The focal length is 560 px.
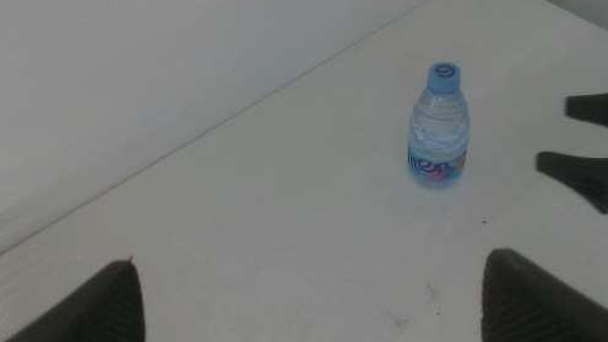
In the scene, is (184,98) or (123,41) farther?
(184,98)

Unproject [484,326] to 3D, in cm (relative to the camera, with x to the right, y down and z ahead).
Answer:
(3.8, 3.3, 11.9)

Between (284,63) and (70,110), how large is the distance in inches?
11.50

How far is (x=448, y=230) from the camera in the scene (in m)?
0.623

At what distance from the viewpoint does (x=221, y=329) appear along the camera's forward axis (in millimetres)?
592

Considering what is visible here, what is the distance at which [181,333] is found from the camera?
1.953 ft

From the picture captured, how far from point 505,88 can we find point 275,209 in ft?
1.130

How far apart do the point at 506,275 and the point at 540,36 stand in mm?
774

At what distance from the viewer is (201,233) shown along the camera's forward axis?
26.30 inches

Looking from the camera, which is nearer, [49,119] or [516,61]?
[49,119]

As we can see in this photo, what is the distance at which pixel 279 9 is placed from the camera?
0.709m

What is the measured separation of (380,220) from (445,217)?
0.073 metres

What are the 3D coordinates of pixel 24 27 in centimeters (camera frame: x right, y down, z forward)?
(-26.8, -13.7, 53.2)

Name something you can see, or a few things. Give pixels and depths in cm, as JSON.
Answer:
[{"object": "bottle", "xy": [440, 126], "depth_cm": 56.5}]

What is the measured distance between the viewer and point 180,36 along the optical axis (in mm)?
644

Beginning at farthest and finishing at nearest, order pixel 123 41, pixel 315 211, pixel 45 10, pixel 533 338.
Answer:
1. pixel 315 211
2. pixel 123 41
3. pixel 45 10
4. pixel 533 338

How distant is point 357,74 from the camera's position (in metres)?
0.797

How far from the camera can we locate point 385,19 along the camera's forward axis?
851mm
